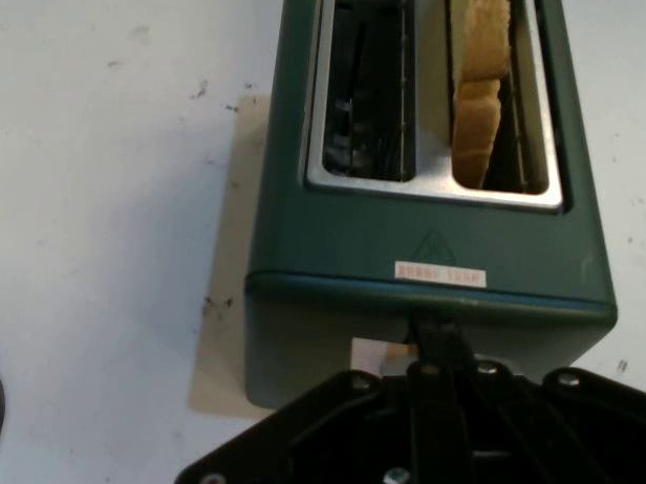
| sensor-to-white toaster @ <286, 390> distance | no white toaster visible |
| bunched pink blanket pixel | not in view |
